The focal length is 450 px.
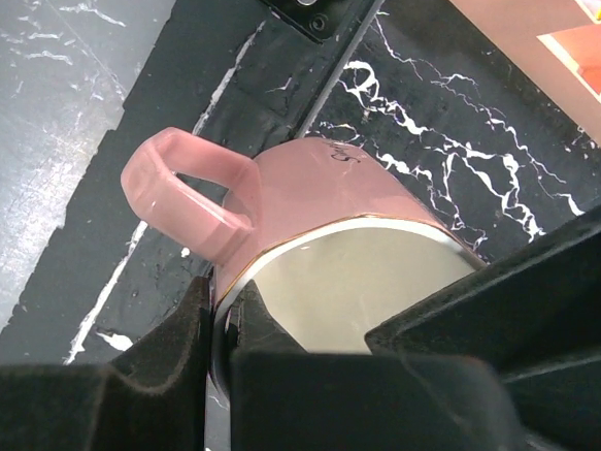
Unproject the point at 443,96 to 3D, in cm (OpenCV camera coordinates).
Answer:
(11.8, -10.7, 38.9)

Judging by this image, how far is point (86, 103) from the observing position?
29.4 centimetres

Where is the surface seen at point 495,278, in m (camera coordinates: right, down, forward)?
(0.044, 0.012, 0.108)

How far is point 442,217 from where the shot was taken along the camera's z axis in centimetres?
41.8

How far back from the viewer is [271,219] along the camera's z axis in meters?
0.123

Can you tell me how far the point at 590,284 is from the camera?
0.096 metres

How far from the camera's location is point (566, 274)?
9.8cm

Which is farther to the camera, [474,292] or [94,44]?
[94,44]

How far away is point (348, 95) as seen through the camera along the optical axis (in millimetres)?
360

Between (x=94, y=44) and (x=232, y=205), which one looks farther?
(x=94, y=44)

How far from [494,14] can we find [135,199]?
1.137 feet

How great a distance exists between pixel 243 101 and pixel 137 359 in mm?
283

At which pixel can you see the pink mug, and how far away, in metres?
(305,202), 0.124 metres

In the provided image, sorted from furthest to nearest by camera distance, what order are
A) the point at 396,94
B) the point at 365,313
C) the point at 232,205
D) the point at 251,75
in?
the point at 396,94
the point at 251,75
the point at 365,313
the point at 232,205

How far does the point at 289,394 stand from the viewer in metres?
0.032

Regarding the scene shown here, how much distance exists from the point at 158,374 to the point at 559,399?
0.292 ft

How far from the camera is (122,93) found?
301 millimetres

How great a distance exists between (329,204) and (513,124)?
36.0 centimetres
